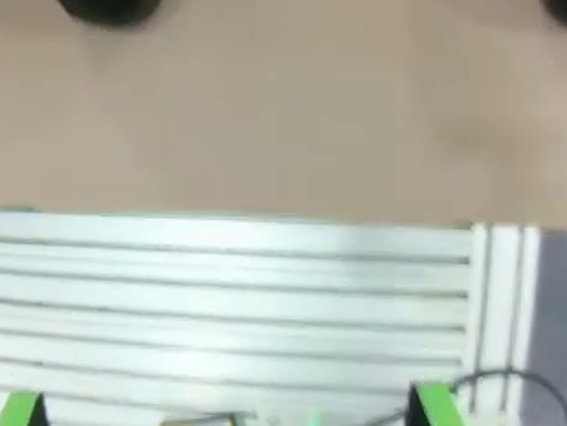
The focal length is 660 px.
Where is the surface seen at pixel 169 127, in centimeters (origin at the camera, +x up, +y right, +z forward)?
(5.7, -7.6, 43.8)

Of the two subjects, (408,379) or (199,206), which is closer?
(199,206)

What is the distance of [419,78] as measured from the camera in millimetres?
425

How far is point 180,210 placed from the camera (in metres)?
0.44

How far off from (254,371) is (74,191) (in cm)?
24.6

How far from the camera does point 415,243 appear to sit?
22.46 inches

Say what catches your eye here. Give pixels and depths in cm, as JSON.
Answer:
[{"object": "white slatted panel", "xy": [90, 291], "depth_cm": 59.3}]

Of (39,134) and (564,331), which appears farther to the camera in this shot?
(564,331)

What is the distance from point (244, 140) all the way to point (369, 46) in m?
0.10

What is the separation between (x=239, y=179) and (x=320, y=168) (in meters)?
0.05

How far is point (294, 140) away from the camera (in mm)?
434

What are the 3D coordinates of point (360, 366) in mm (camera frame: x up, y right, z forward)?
(-137, 70, 584)

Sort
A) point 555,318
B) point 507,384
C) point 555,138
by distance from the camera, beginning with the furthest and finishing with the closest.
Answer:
point 555,318, point 507,384, point 555,138

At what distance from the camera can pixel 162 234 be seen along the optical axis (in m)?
0.58

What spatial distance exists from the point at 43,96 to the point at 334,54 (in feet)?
0.67

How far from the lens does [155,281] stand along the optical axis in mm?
588

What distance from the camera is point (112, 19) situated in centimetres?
38.6

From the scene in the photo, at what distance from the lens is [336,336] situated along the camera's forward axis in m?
0.58
